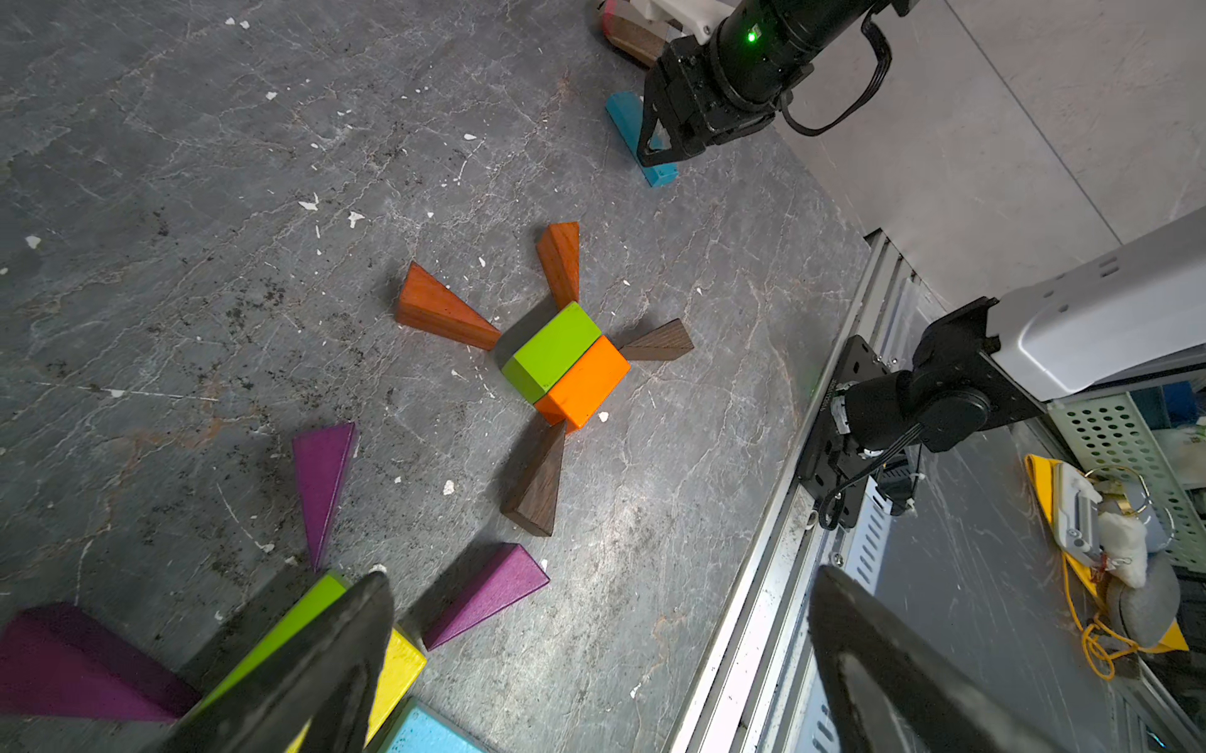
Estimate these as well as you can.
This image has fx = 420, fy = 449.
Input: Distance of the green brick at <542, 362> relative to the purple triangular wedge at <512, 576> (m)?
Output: 0.112
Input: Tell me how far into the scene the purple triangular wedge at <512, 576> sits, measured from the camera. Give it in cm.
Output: 21.5
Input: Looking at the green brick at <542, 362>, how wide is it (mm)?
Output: 29
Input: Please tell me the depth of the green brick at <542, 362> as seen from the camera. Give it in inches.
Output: 10.2
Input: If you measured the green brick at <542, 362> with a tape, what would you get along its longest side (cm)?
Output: 6.5
